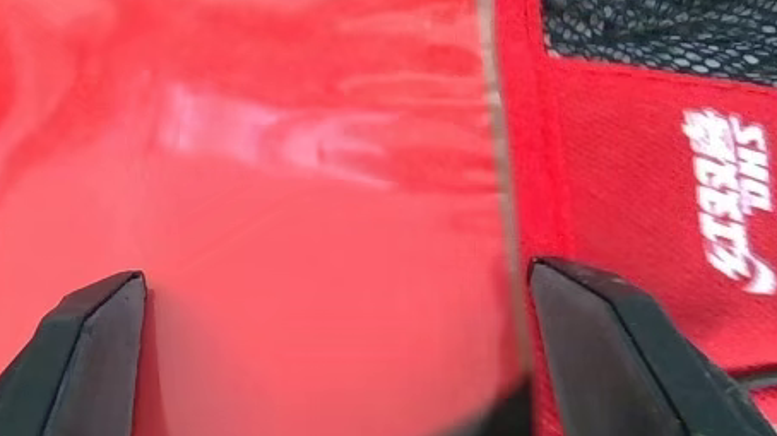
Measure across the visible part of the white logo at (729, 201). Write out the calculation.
True span ≈ 1.5 cm
Edges: (698, 207), (771, 195)
Apparent span = sqrt((771 - 698)^2 + (207 - 195)^2) = 74 px
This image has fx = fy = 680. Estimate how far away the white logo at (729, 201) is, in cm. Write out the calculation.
Distance = focal length * true span / apparent span = 680 * 1.5 / 74 = 13.8 cm
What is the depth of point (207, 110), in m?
0.149
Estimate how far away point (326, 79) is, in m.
0.152
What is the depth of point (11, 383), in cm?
8.6
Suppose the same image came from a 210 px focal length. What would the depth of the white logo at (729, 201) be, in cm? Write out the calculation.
Distance = focal length * true span / apparent span = 210 * 1.5 / 74 = 4.3 cm
